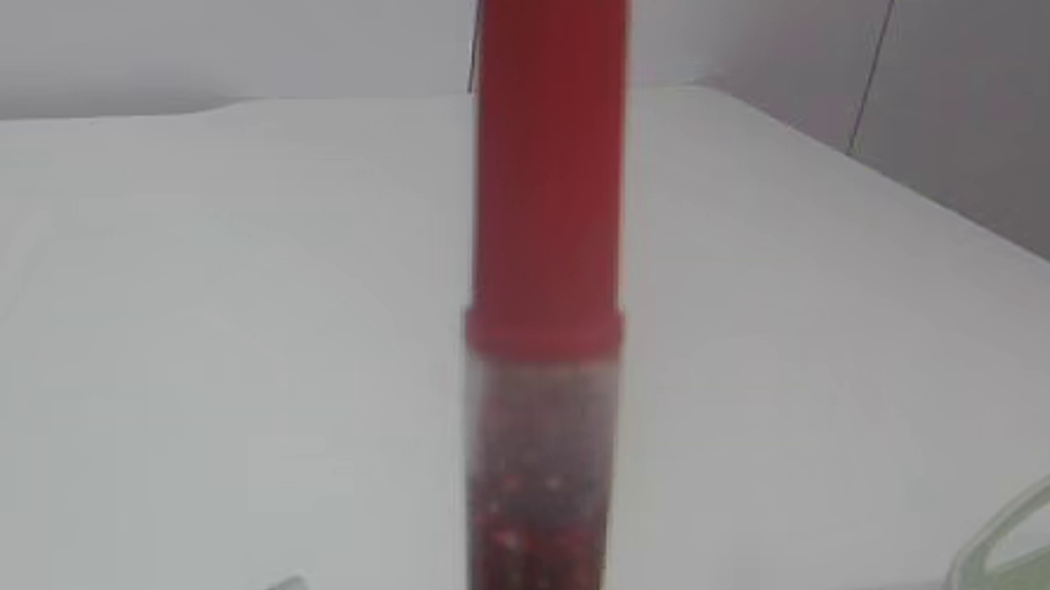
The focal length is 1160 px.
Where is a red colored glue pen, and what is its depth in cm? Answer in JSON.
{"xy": [543, 319], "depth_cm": 9.4}
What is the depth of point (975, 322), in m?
0.627
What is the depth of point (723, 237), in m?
0.686
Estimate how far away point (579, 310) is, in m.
0.095
